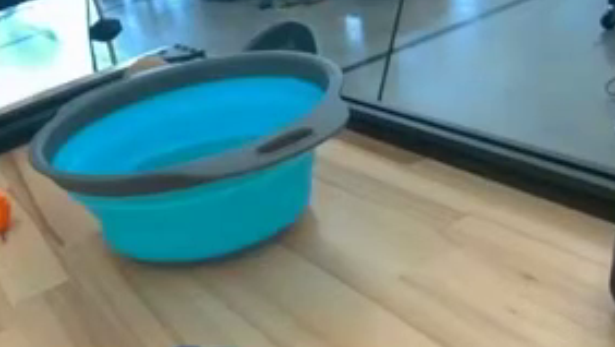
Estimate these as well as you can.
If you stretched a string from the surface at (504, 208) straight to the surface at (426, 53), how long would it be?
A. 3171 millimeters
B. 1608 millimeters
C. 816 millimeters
A
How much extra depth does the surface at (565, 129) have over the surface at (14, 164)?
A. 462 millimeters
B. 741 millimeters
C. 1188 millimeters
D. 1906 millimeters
D
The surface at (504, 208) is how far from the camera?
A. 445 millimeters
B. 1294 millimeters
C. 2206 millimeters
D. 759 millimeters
A
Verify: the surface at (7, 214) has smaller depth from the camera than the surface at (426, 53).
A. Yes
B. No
A
